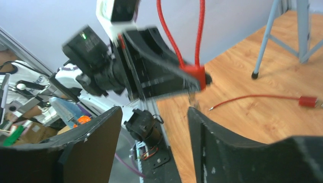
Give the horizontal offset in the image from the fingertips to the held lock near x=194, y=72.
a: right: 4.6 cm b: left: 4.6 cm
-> a
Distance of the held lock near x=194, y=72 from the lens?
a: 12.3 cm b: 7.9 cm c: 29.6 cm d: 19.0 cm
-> d
